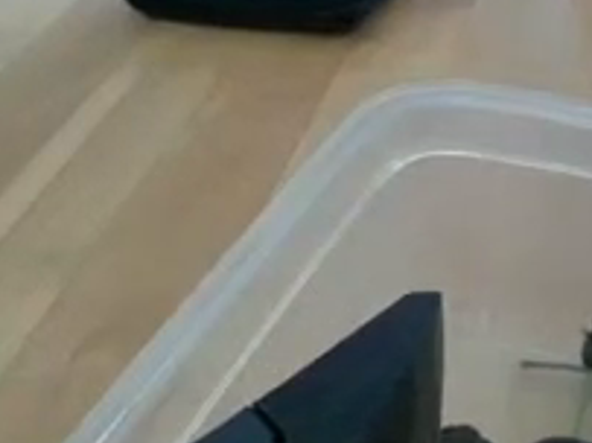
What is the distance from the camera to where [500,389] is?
25.8 cm

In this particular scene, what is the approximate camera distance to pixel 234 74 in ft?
1.335

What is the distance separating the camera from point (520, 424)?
0.248 m

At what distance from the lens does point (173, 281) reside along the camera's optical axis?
0.309m

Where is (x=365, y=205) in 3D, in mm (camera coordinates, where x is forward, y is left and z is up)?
(236, -18, 4)

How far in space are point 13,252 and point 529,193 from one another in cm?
17.0

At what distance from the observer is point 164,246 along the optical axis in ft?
1.059

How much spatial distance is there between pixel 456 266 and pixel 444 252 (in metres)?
0.011

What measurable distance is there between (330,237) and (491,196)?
0.058 meters

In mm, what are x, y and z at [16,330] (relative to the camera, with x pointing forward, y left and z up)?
(300, 78, -31)

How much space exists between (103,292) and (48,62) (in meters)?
0.156

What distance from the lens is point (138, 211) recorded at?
34.0 centimetres

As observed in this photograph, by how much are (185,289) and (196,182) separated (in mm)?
56

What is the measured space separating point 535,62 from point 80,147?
18.4 cm

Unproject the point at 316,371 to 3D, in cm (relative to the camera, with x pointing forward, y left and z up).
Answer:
(8.6, -0.2, -1.3)

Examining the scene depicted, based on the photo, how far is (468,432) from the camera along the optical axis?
23.2 centimetres

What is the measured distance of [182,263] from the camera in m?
0.315

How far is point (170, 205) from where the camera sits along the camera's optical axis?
13.37 inches
